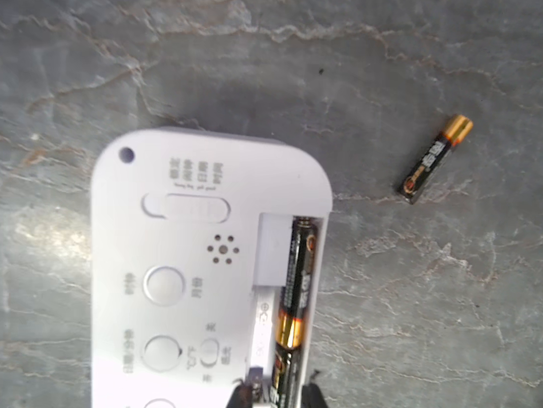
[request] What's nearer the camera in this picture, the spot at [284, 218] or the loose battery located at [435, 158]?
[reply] spot at [284, 218]
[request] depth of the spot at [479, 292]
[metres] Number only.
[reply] 0.180
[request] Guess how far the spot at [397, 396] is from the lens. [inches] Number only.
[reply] 7.3
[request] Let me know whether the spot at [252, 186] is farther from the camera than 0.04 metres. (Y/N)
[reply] Y
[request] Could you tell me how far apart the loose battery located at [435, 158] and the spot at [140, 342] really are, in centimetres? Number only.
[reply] 14.0
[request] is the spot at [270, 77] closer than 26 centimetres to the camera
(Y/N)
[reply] Y
